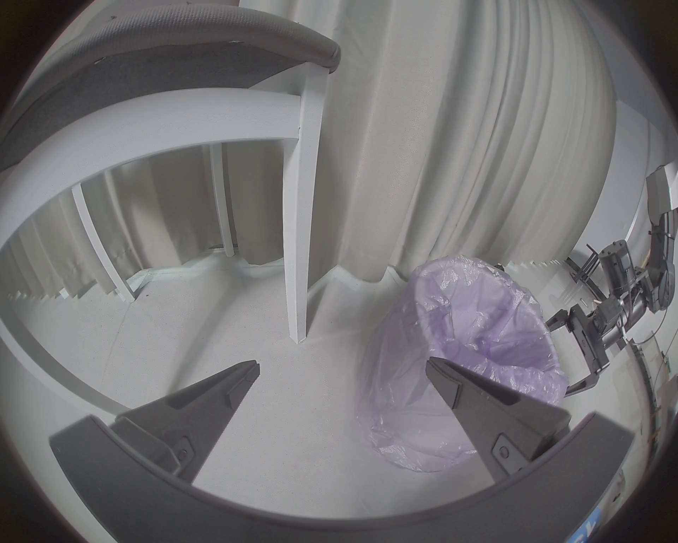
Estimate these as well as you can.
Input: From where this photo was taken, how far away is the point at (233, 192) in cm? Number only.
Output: 38.6
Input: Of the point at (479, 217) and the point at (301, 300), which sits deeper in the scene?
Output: point at (479, 217)
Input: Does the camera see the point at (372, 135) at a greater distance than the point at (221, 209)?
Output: No.
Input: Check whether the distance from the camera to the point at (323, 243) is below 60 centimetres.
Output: Yes.
